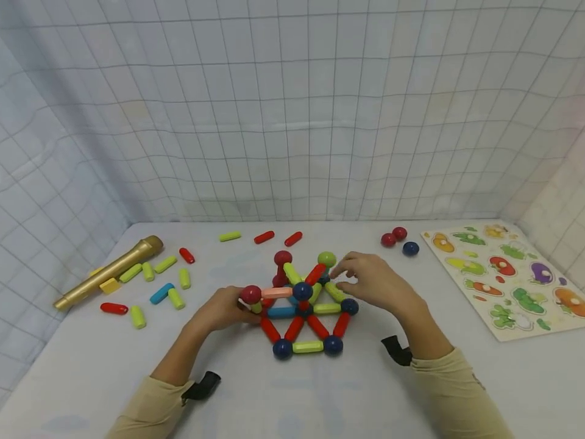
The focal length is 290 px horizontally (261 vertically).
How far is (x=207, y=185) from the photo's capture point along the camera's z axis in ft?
2.218

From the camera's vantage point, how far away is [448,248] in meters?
0.665

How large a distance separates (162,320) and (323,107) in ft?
1.765

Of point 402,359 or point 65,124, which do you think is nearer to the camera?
point 402,359

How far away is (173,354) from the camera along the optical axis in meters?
0.411

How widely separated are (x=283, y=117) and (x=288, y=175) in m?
0.145

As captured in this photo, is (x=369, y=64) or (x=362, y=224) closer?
(x=369, y=64)

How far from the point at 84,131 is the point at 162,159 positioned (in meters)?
0.148

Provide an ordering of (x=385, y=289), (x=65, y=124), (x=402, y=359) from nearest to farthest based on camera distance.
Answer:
(x=385, y=289) < (x=402, y=359) < (x=65, y=124)

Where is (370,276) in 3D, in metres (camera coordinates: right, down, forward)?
(0.111, 0.088, 0.411)

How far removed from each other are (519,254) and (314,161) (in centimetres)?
51.3

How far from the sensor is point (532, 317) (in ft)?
1.739

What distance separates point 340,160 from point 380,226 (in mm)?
233

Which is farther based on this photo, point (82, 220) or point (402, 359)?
point (82, 220)

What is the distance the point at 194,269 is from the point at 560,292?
753 millimetres

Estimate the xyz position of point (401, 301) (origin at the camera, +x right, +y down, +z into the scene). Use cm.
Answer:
(14.3, 11.9, 38.0)

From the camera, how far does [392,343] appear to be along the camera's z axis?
1.462ft

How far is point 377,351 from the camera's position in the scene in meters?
0.502

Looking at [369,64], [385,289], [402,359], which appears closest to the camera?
[385,289]

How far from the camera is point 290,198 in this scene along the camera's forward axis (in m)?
0.702

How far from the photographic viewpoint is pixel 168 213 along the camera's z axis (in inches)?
29.99

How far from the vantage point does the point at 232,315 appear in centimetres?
47.8

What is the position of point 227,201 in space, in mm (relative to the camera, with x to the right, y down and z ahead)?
(-156, -49, 707)
